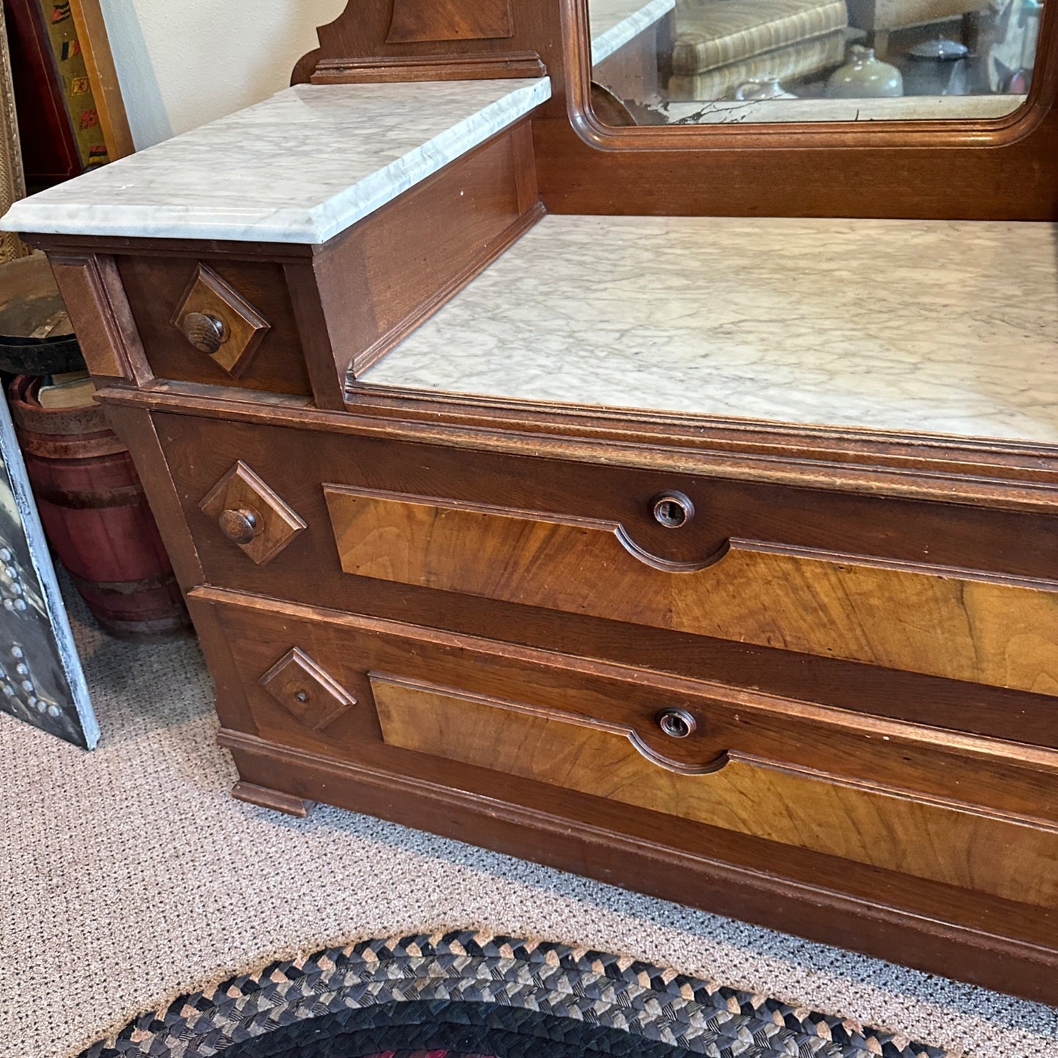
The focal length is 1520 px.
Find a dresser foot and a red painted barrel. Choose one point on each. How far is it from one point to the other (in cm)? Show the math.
Dresser foot: pixel (271, 799), depth ~ 184.9 cm
Red painted barrel: pixel (99, 516), depth ~ 201.4 cm
Offset across the image ~ 42.9 cm
Depth offset = 201.4 - 184.9 = 16.5 cm
Distance = sqrt(offset across the image**2 + depth offset**2) = sqrt(42.9**2 + 16.5**2) = 46.0 cm
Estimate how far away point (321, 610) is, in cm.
163.8
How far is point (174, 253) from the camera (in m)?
1.439
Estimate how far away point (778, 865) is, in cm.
156.7
